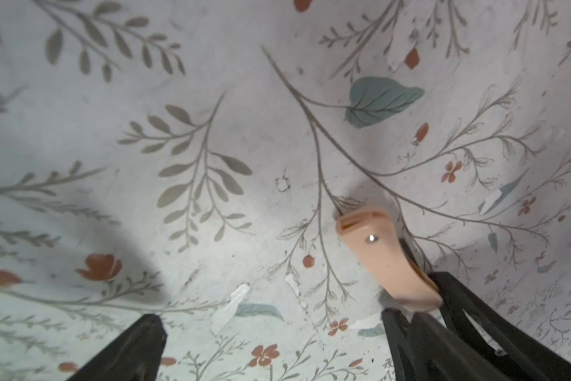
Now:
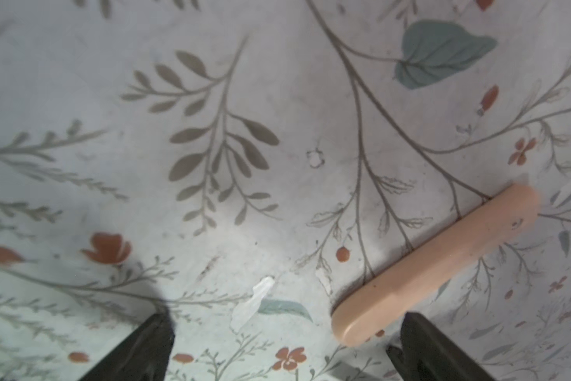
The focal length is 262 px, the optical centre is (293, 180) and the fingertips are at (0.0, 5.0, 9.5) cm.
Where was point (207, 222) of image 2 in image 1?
[190, 240]
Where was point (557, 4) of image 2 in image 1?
[467, 63]
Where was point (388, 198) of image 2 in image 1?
[345, 213]
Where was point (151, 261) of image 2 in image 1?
[140, 276]
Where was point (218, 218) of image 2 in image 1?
[199, 237]
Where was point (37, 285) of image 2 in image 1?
[32, 303]
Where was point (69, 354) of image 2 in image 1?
[59, 365]
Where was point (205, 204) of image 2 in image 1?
[188, 225]
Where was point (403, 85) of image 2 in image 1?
[352, 125]
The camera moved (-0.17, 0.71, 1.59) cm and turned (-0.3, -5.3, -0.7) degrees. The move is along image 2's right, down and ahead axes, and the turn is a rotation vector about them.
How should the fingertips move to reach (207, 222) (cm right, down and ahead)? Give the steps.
Match in image 1: (190, 240)
Lens distortion: small, but non-square pixels can throw off triangulation
Depth ≈ 8.0 cm
Right of the camera = (x − centre x) × depth ÷ focal length = (207 − 293) × 8.0 ÷ 262 = -2.6 cm
Down from the camera = (y − centre y) × depth ÷ focal length = (222 − 180) × 8.0 ÷ 262 = 1.3 cm
From the fingertips = (right, down, depth) − fingertips = (-2.6, 1.3, 8.0) − (0.0, 5.0, 9.5) = (-2.6, -3.7, -1.5) cm
Would the fingertips close on that exact spot? no
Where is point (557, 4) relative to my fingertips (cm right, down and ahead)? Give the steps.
Match in image 1: (467, 63)
Lens distortion: small
Without the rotation = (467, 63) rotated by (0.3, 5.3, 0.7) degrees = (506, 55)
Disparity in x = 506 − 557 = -51 px
Pixels from centre = 506 − 293 = 213 px
Depth = (focal length × move right − pixels from centre × move ahead) ÷ disparity = (262 × (-0.17) − 213 × 1.59) ÷ (-51) = (-44.54 − 338.67) ÷ (-51) = -383.21 ÷ (-51) = 7.5 cm
Right of the camera ≈ 7.7 cm
Down from the camera ≈ -4.7 cm
From the fingertips = (right, down, depth) − fingertips = (7.7, -4.7, 7.5) − (0.0, 5.0, 9.5) = (7.7, -9.7, -2.0) cm
Would the fingertips close on that exact spot? no
